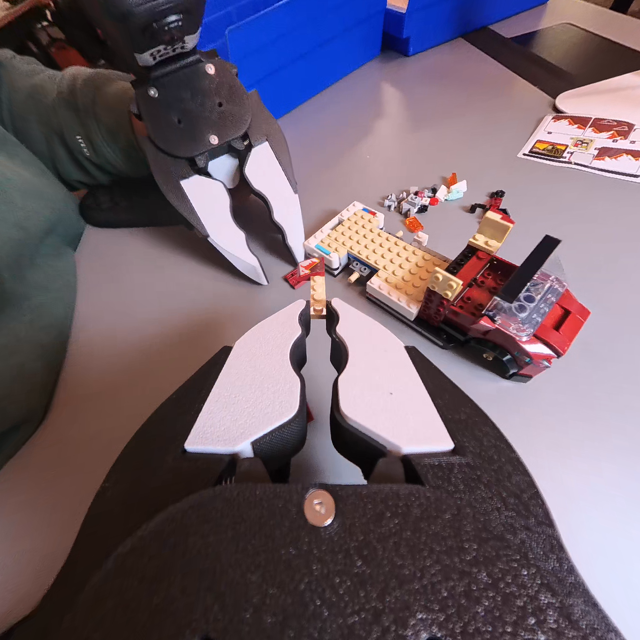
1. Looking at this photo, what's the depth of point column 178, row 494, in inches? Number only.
2.2
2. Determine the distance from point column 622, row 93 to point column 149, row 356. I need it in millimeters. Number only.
532
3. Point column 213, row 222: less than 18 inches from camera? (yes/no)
yes
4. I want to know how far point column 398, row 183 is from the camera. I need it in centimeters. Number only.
27.2
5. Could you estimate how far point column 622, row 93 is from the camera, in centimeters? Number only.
28.3
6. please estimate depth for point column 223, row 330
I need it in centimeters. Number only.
21.4
